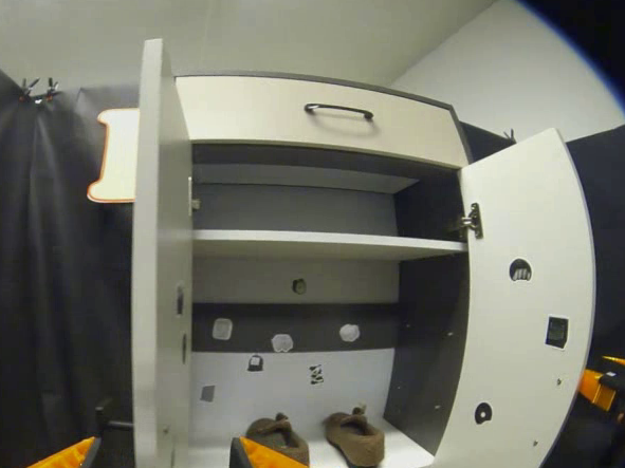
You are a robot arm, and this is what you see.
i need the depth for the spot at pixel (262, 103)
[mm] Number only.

535

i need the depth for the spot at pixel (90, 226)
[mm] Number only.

671

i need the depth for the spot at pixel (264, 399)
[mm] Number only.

639

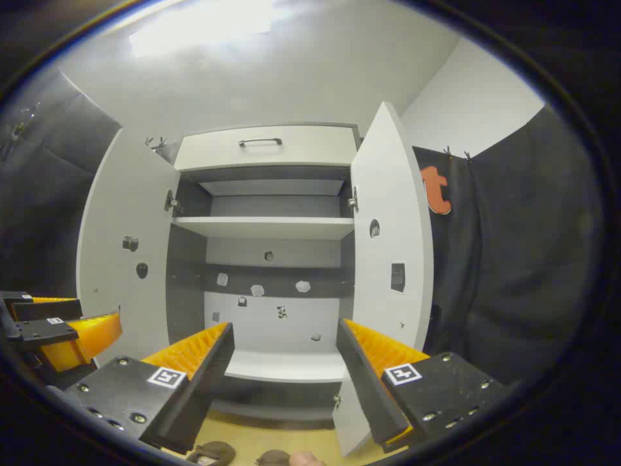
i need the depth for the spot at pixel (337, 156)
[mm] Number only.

493

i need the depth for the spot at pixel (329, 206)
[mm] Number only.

743

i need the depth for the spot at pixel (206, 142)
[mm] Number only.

487

